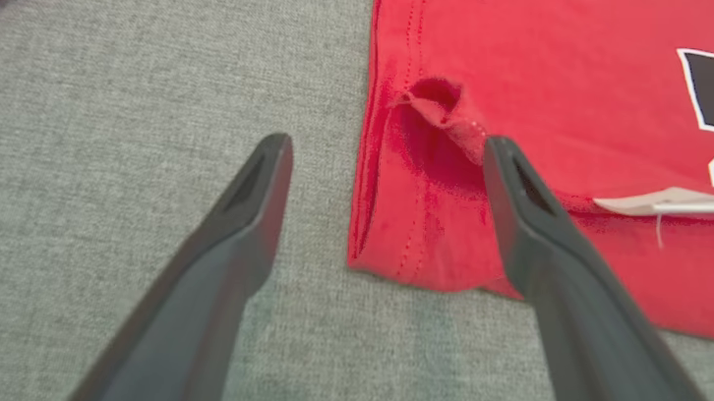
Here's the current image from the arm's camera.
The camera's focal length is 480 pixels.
Need depth of point (296, 53) from the camera. Measure in inches. Number only.
Answer:
6.2
If you measured straight from point (375, 299) to point (315, 279) with a ruler, what would you get (inches)? Number only.
Answer:
0.7
Report the point-to-point distance between point (371, 105) and point (156, 29). Measure in inches. Number only.
Answer:
2.9
How far is point (28, 128) from me, looking through this camera (inches)? Number only.
Answer:
5.2
Depth check: which is nearer the camera, point (110, 302) or point (156, 29)?
Answer:
point (110, 302)
